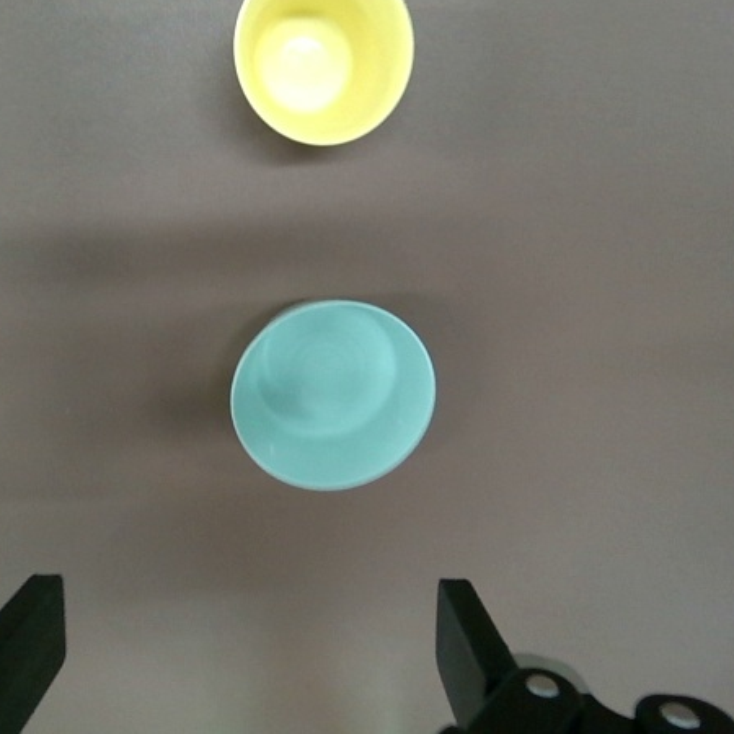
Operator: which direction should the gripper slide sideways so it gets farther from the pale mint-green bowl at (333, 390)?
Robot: left
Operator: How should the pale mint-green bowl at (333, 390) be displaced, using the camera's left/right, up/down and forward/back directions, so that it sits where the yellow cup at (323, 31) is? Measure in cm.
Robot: left by 1.0, up by 19.7 and back by 8.4
